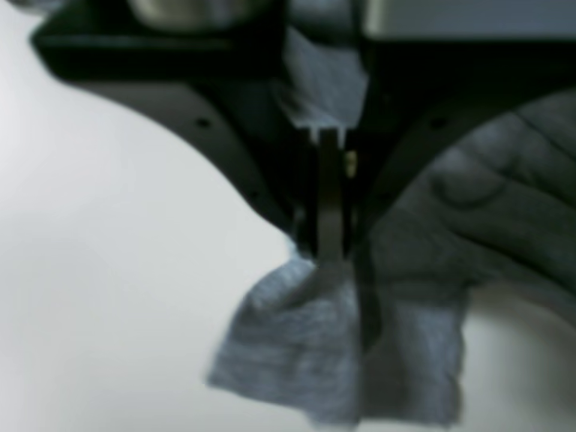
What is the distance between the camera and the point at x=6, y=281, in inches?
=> 6.5 in or so.
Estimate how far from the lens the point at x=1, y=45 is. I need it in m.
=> Depth: 0.175 m.
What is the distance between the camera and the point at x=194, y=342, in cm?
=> The depth is 17.1 cm.
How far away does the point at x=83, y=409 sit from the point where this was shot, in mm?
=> Approximately 161 mm.
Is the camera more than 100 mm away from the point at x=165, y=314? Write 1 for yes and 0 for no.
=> 1
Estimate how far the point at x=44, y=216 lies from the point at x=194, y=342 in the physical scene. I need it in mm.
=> 95 mm or so.
